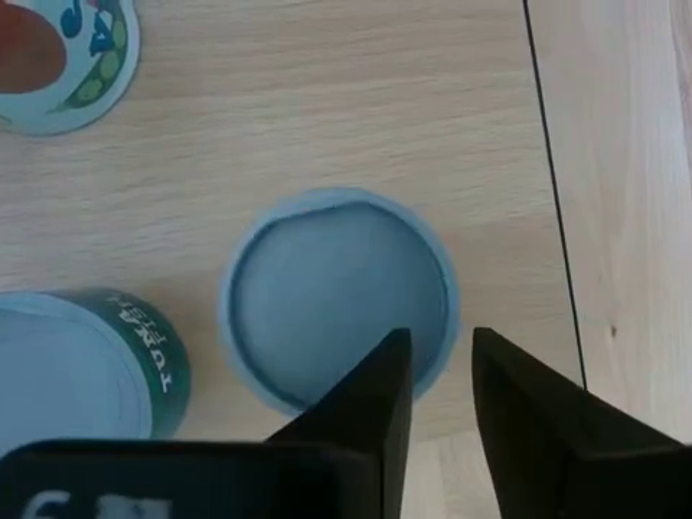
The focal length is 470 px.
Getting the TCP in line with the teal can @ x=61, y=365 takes 99 mm to the left and 12 mm down.
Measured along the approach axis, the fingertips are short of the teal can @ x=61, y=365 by 10 mm.
